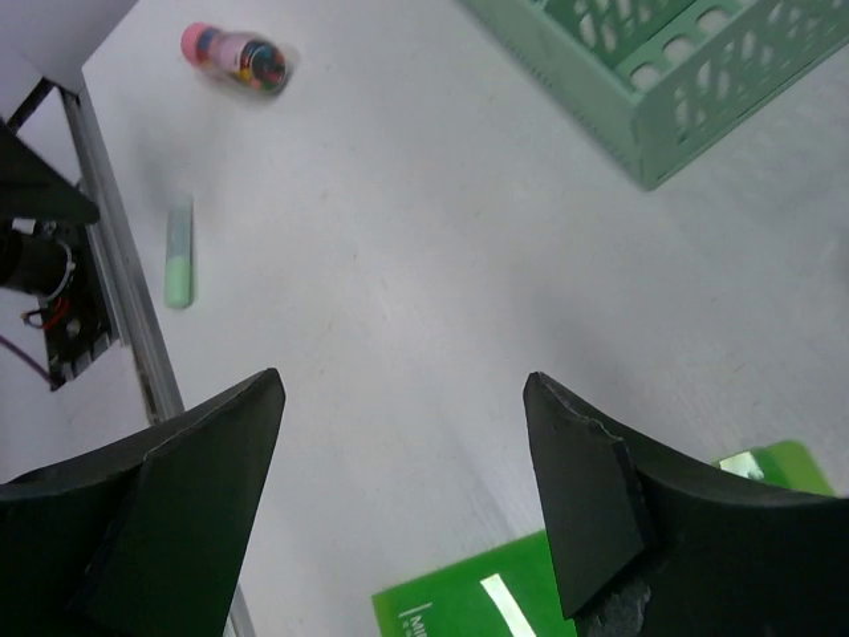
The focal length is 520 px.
Q: If the wrist camera were aimed at the small pink-capped bottle near (239, 56), which way should it pan to aim at the green folder, right or left?
A: Right.
Q: Would it be accurate to say the small pink-capped bottle near (239, 56) is farther from the camera than the green folder?
A: Yes.
Q: Suppose the small pink-capped bottle near (239, 56) leans over sideways onto the green folder. Which side of the small pink-capped bottle near (239, 56) should be propped, right or left, camera's view?
A: Right.
Q: By the rule that equal-sized things look smaller with distance, which of two equal-sized objects at these positions would seem largest, the green folder or the small pink-capped bottle near (239, 56)?
A: The green folder.
